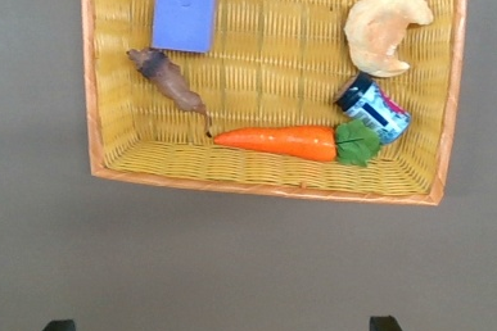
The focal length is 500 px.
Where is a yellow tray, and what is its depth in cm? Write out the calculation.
Pixel: (100, 41)
Opposite edges: (85, 46), (461, 68)
Size in the image = sqrt((461 - 85)^2 + (68 - 46)^2) = 377 px
Physical size ≈ 39.7 cm
Distance = focal length * physical size / size in the image = 500 * 39.7 / 377 = 52.7 cm
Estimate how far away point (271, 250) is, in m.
0.624
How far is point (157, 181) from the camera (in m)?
0.553
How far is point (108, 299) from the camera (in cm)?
64.4
